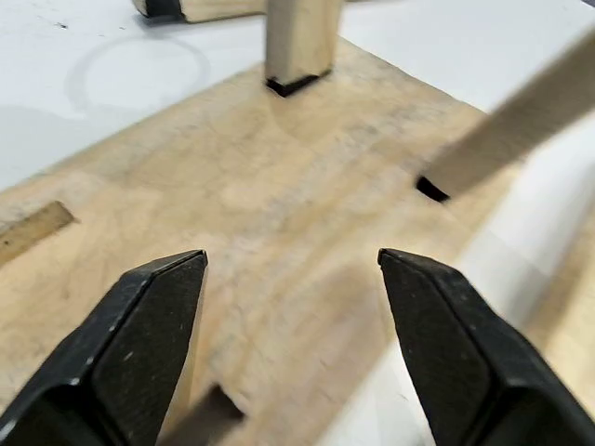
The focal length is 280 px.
The estimated depth of the point at (546, 338) from the camera is 0.104m.
The distance from the camera to the point at (281, 215) is 0.123m.
Of the point at (391, 273) and the point at (459, 258), the shallower in depth is the point at (391, 273).
Checking the point at (386, 214) against the point at (146, 316), the farther from the camera turns out to be the point at (386, 214).
A string stretched from the point at (459, 258) to the point at (574, 367) would measure 0.051m.
From the lens, the point at (574, 367) is about 0.095m away.
From the point at (146, 316) to the point at (386, 214) it is 0.103m.
